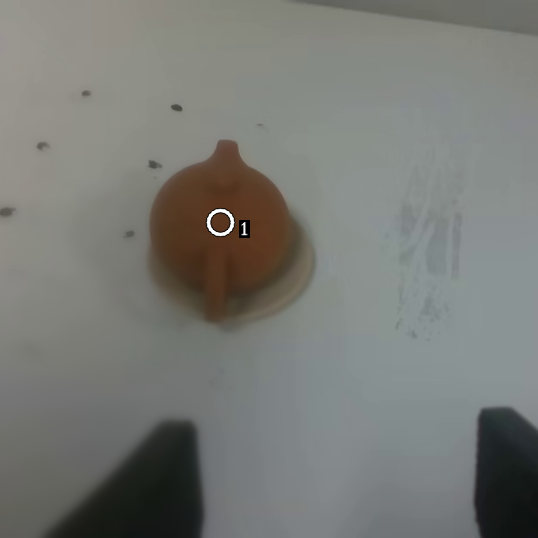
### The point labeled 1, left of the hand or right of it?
left

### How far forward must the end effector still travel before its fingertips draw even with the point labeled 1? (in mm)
279 mm

